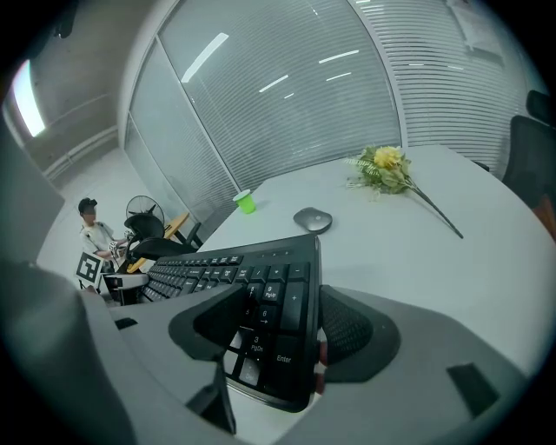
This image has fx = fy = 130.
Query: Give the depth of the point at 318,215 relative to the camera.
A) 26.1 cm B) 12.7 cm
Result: A
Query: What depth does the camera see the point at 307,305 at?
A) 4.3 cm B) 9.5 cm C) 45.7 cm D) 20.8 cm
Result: B
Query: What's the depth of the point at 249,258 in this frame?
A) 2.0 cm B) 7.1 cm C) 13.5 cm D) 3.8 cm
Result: C
